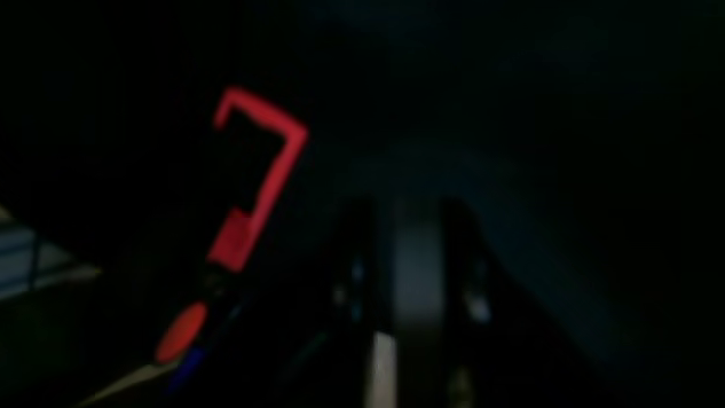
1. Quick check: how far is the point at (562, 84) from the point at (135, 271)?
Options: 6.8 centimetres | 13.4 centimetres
13.4 centimetres
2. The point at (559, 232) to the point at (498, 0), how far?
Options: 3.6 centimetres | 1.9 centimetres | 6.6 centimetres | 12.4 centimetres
6.6 centimetres
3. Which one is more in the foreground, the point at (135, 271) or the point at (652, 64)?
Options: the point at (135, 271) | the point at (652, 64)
the point at (652, 64)
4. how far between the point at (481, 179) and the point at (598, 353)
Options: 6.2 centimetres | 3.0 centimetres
6.2 centimetres
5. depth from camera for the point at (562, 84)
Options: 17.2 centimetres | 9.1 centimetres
17.2 centimetres
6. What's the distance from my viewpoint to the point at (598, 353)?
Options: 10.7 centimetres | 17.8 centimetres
17.8 centimetres
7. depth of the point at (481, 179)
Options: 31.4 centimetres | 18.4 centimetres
18.4 centimetres
